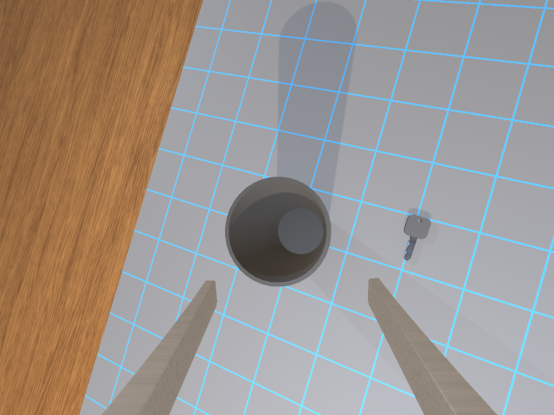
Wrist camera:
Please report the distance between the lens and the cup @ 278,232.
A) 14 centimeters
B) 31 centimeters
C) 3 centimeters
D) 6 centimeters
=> B
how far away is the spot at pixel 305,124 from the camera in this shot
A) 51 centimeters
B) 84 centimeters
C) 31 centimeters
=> C
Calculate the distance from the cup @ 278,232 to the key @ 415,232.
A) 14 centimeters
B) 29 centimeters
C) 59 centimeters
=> A
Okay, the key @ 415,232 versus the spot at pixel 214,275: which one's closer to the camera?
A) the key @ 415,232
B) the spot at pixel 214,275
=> A
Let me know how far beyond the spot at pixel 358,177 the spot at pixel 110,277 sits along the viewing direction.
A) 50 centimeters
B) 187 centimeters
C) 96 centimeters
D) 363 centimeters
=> C
